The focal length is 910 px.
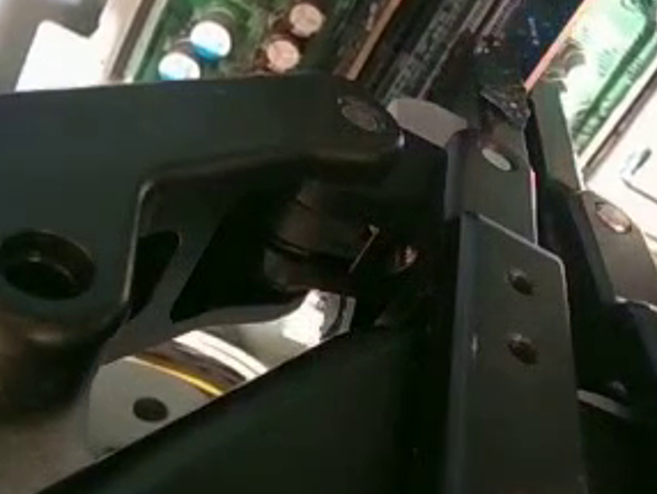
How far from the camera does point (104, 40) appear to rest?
20.0cm

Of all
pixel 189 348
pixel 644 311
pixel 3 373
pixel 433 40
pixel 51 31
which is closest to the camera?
pixel 3 373

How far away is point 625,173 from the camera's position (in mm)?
192

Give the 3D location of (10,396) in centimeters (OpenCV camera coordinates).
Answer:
(-2.3, 1.1, 7.2)

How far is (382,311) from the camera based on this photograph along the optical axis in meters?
0.109

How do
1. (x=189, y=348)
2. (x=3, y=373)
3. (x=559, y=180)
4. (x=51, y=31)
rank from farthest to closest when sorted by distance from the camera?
(x=189, y=348), (x=51, y=31), (x=559, y=180), (x=3, y=373)

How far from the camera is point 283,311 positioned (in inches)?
4.37

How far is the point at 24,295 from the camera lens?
7.1cm

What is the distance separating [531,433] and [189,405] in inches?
7.94

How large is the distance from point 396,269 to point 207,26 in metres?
0.086

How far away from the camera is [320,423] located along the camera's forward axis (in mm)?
76

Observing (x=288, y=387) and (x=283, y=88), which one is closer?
(x=288, y=387)

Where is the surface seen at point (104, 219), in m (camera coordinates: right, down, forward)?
(-0.019, -0.003, 0.080)

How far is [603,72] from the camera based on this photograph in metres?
0.182

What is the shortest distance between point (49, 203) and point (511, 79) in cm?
9.4

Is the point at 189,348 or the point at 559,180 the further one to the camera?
the point at 189,348

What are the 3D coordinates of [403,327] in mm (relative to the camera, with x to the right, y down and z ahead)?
(8, 8, 94)

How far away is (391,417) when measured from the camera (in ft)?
0.261

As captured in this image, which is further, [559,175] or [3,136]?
[559,175]

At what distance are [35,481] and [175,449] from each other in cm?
1.0

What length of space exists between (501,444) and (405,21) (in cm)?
11.7

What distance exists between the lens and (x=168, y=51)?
0.598 feet
